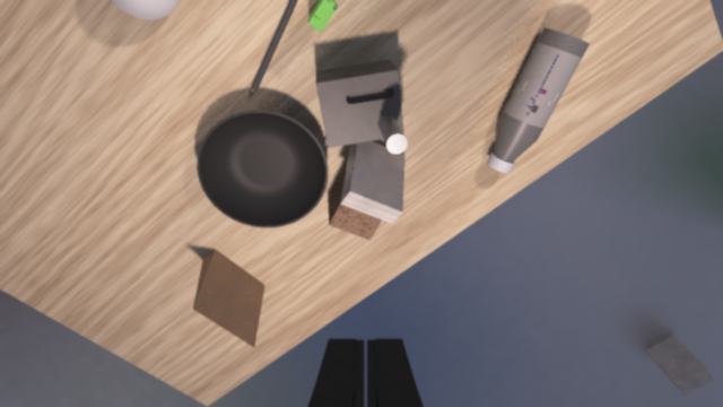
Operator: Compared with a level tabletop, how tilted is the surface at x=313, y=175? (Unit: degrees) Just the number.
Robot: 45
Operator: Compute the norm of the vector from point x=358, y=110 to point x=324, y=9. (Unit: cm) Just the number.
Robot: 10.0
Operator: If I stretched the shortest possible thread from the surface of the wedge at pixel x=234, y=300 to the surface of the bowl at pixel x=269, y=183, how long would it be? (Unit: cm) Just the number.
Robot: 7.5
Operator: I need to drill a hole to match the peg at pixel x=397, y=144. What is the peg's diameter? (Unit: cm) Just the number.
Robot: 1.9
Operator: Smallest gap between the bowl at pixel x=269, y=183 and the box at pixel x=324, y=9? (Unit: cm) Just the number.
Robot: 9.4
